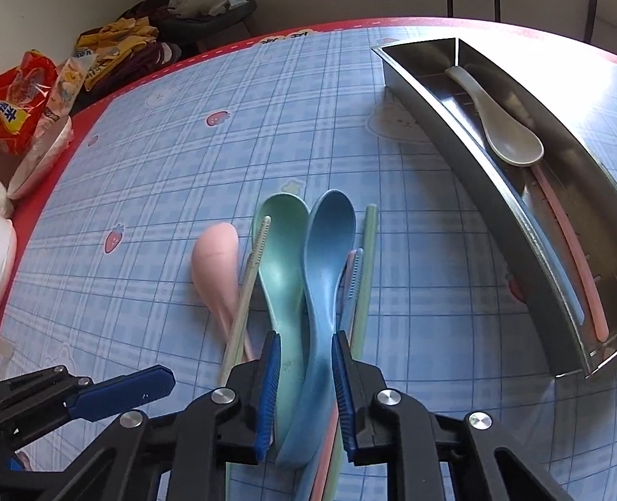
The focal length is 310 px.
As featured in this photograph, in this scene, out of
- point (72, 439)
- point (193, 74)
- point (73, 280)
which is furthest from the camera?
point (193, 74)

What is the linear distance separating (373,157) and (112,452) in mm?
218

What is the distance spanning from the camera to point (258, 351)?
0.160m

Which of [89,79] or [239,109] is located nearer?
[239,109]

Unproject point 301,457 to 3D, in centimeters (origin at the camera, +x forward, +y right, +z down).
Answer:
(11.3, -0.3, 9.2)

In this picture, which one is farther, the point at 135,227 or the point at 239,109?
the point at 239,109

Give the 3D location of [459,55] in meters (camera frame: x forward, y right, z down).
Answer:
(0.224, 0.146, -0.189)

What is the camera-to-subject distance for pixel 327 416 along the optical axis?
4.75 inches

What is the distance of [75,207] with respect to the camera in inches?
11.63

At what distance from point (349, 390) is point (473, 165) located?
5.37 inches

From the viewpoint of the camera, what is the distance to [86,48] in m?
0.577

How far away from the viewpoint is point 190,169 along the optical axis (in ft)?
0.834

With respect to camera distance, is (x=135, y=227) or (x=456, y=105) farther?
(x=135, y=227)

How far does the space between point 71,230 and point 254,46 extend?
35.1cm

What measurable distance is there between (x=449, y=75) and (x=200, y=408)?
0.296 m

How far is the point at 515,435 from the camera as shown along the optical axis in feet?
0.345

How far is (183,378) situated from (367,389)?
0.128m

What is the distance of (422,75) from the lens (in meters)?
0.244

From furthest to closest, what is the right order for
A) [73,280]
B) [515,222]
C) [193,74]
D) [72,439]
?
[193,74], [73,280], [72,439], [515,222]

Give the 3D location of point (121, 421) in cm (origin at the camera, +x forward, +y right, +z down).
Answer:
(6.0, -5.0, 4.5)

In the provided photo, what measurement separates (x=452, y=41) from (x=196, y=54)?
87.2 cm

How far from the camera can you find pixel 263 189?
21.9 centimetres

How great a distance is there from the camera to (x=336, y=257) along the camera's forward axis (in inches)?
6.31
